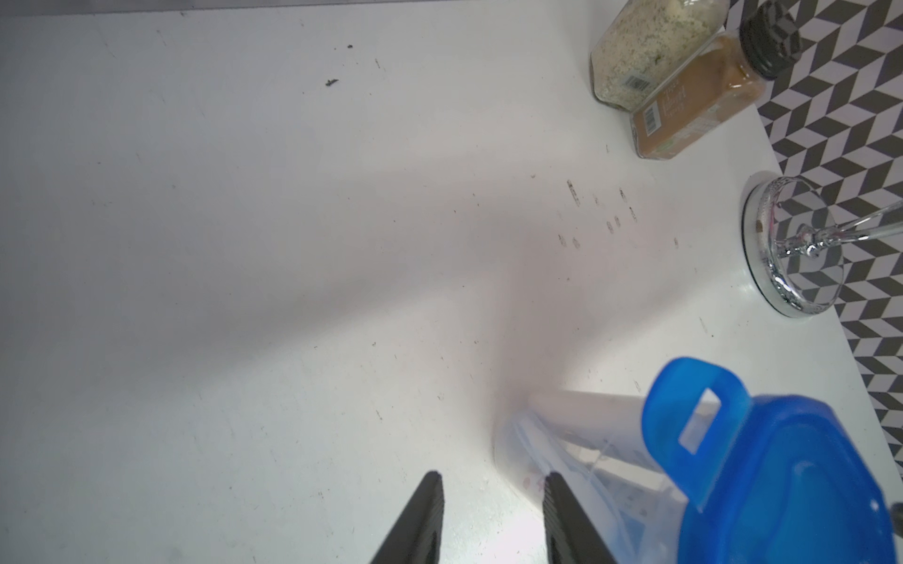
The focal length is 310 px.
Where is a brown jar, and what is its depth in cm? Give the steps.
Position in the image: (719, 83)
Opposite edges: (692, 59), (738, 112)
Apparent size = sqrt((738 - 692)^2 + (112 - 59)^2) = 70 px
Actual size: about 5.0 cm
Depth = focal length * actual size / apparent size = 310 * 5.0 / 70 = 22.1 cm
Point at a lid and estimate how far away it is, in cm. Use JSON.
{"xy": [769, 32], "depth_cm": 20.5}
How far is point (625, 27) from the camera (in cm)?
24.9
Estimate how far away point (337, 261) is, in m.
0.19
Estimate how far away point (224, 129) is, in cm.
17.7
